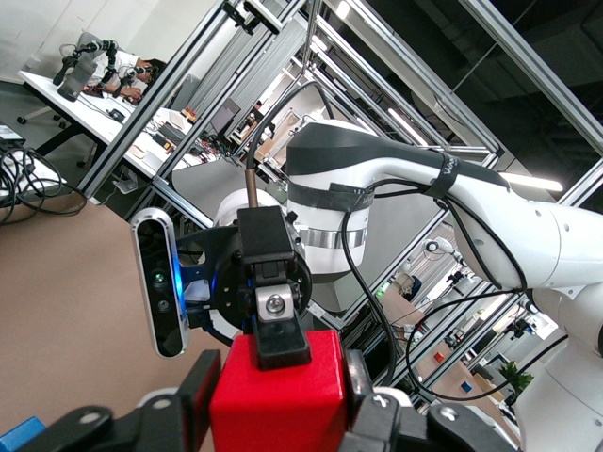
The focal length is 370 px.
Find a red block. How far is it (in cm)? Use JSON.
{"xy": [289, 409], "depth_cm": 11.7}
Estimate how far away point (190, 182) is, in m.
2.027
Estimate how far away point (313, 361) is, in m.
0.137
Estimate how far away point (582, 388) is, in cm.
50.4
